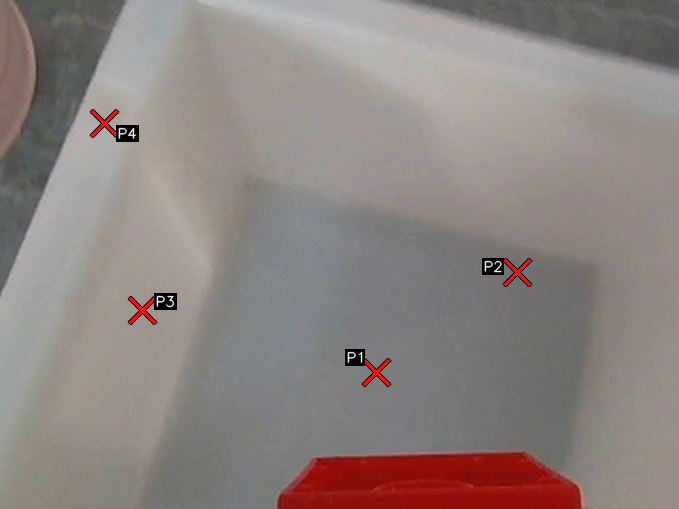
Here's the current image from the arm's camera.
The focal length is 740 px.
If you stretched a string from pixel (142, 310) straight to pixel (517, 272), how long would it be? about 0.099 m
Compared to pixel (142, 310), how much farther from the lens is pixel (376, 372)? about 0.040 m
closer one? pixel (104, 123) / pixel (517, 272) pixel (104, 123)
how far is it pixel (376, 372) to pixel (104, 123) about 0.093 m
